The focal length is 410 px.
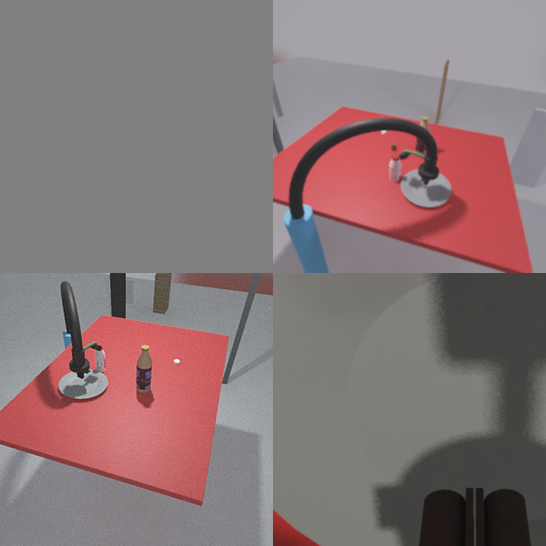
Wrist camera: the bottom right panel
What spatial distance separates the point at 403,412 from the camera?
0.535ft

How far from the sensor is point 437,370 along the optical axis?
0.15 m

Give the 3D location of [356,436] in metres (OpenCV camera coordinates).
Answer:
(-0.021, 0.011, 0.174)

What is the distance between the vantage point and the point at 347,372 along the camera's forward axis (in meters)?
0.16

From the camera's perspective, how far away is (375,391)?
0.522 feet

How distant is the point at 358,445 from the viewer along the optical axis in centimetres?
17.7

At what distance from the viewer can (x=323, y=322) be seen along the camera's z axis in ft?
0.46

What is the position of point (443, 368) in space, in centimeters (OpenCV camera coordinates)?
(1.2, -1.5, 14.8)

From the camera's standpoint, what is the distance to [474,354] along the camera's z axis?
142 millimetres

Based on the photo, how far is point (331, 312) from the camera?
0.449ft

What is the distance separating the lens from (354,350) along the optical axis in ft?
0.49

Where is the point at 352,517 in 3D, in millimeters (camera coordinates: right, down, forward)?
(-25, 49, 195)
